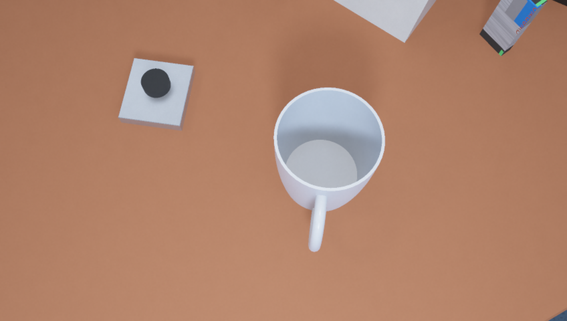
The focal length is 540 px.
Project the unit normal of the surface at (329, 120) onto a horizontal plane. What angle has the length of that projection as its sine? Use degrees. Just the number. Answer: 85
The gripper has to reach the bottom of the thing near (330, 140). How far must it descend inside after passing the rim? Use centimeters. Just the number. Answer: 10
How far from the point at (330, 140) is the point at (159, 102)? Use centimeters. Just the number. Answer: 18
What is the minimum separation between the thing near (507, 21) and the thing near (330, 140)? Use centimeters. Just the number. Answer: 19
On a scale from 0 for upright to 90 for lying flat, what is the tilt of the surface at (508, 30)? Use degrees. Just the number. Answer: 0
